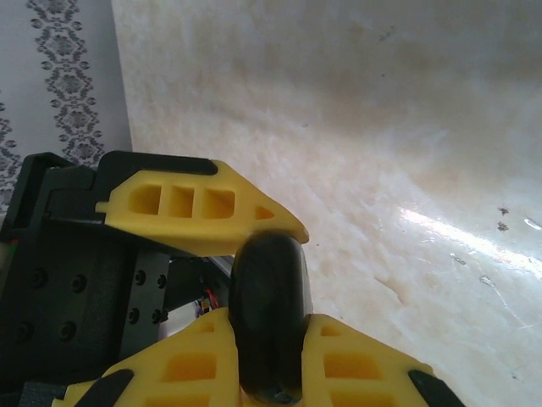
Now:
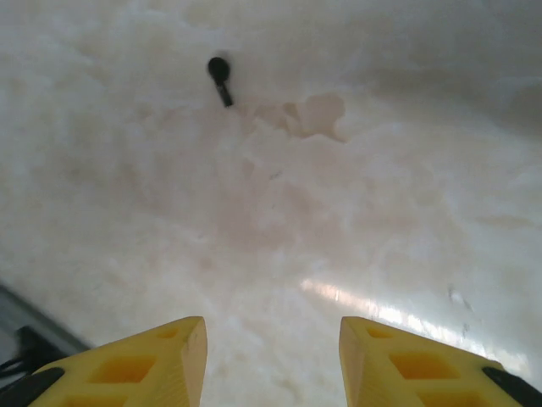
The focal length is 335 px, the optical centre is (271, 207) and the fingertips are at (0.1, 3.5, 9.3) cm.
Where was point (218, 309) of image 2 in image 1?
[321, 205]
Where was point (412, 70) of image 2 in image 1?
out of view
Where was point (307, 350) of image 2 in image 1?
[416, 246]
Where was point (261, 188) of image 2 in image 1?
[370, 55]
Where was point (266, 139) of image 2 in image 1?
out of view
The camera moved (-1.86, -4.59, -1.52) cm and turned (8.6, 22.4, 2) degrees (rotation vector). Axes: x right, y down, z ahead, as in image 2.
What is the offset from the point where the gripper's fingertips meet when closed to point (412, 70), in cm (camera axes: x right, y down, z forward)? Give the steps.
In image 1: out of view, so can't triangulate
Depth by eye ≈ 17.1 cm
Right of the camera = (x - centre x) × depth / focal length = (412 - 271) × 17.1 / 335 = 7.2 cm
Down from the camera = (y - centre y) × depth / focal length = (70 - 207) × 17.1 / 335 = -7.0 cm
Offset = (right, down, depth) - fingertips = (7.2, -7.0, 17.1) - (0.1, 3.5, 9.3) = (7.1, -10.5, 7.8) cm
Would closing now pinch that exact spot? no
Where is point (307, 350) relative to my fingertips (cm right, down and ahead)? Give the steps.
In image 1: (416, 246)
Lens distortion: small
Without the rotation = (416, 246) rotated by (-8.6, -22.4, -2) degrees = (281, 291)
Shift in y = 291 - 350 = -59 px
Pixels from centre = 291 - 207 = 84 px
Depth = (focal length × move down - pixels from centre × move ahead) / shift = (335 × (-4.59) - 84 × (-1.52)) / (-59) = (-1537.65 - (-127.68)) / (-59) = -1409.97 / (-59) = 23.9 cm
Right of the camera = (x - centre x) × depth / focal length = (307 - 271) × 23.9 / 335 = 2.6 cm
Down from the camera = (y - centre y) × depth / focal length = (350 - 207) × 23.9 / 335 = 10.2 cm
Offset = (right, down, depth) - fingertips = (2.6, 10.2, 23.9) - (0.1, 3.5, 9.3) = (2.5, 6.7, 14.6) cm
Would closing now pinch that exact spot? no
